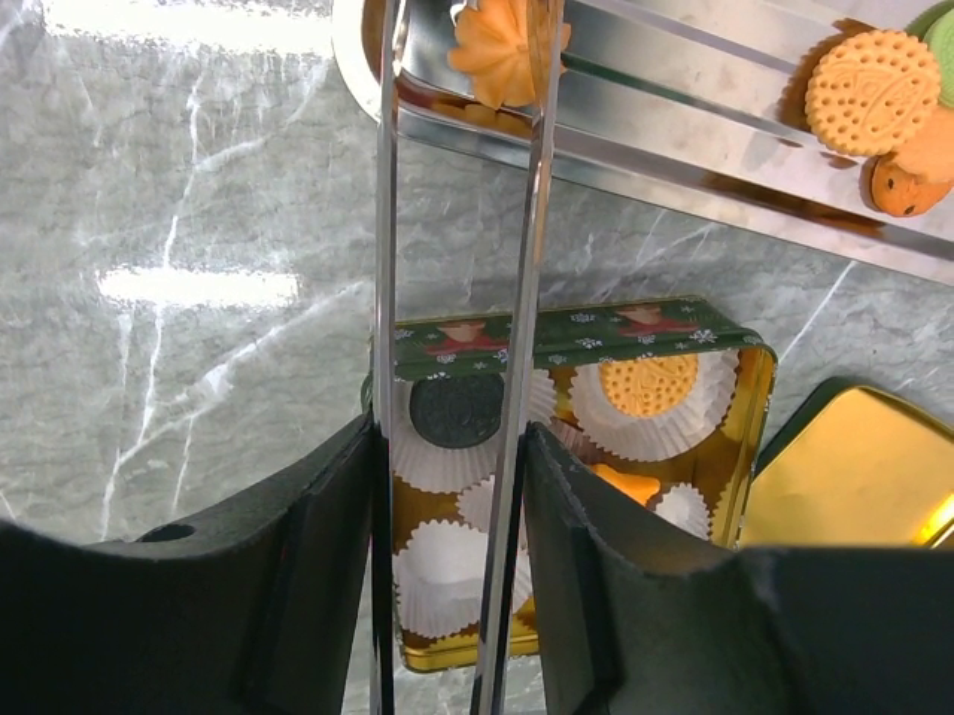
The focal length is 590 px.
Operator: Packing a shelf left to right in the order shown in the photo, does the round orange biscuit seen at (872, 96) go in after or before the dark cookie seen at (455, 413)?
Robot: after
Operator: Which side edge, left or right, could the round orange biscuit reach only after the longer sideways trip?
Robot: left
